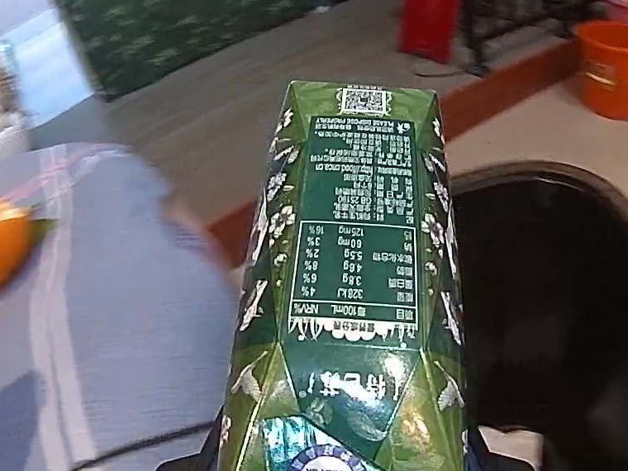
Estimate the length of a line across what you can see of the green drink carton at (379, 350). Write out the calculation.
Real span: about 4.4 cm
Opposite edges: (232, 352), (462, 349)
Span in the image = sqrt((462 - 232)^2 + (352 - 349)^2) = 230 px
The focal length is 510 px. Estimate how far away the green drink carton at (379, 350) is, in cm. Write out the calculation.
Depth = focal length * real span / span in the image = 510 * 4.4 / 230 = 9.8 cm
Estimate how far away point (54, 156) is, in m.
0.400
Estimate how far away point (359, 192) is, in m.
0.109
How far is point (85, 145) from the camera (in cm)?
39.6
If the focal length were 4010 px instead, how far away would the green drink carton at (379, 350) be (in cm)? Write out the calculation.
Depth = focal length * real span / span in the image = 4010 * 4.4 / 230 = 76.7 cm
